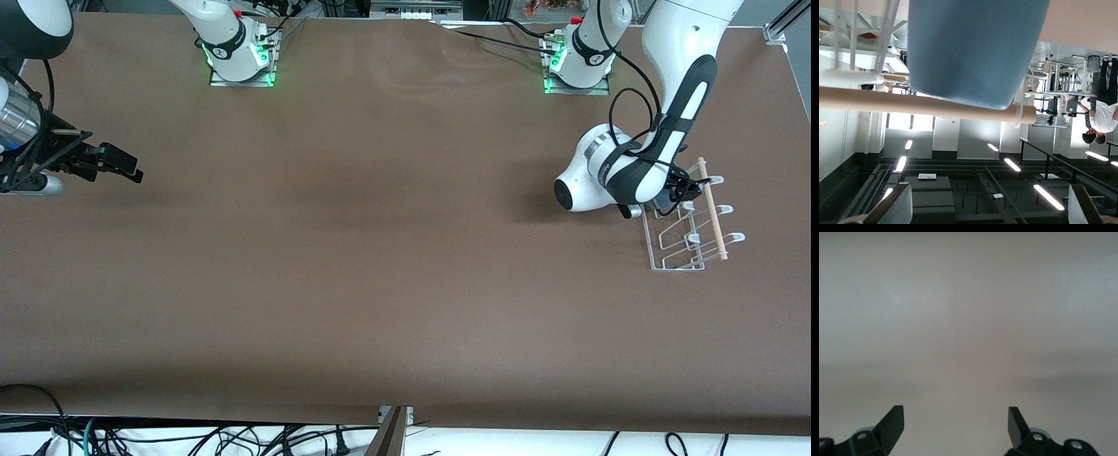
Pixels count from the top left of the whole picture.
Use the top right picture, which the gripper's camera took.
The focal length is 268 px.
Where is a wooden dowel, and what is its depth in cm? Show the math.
Position in the image: (890, 101)
Endpoints: (910, 114), (912, 94)
Span in pixels = sqrt((912 - 910)**2 + (114 - 94)**2) = 20 px
Real span ~ 1.3 cm
Distance = focal length * real span / span in pixels = 268 * 1.3 / 20 = 17.4 cm
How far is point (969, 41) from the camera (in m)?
0.140
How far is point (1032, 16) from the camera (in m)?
0.144
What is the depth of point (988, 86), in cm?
14.7
